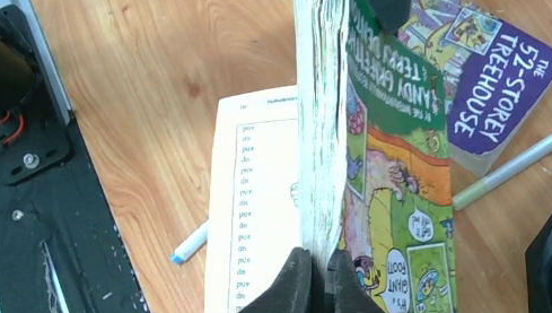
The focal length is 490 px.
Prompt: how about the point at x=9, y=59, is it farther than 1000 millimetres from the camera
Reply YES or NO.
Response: NO

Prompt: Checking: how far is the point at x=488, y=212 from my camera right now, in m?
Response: around 0.382 metres

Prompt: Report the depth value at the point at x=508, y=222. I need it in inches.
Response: around 14.8 inches

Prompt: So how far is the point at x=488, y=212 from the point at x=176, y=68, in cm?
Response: around 32.6 centimetres

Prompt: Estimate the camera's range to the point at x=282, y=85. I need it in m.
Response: around 0.469 metres

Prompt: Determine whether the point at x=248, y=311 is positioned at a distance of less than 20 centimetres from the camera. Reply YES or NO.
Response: YES

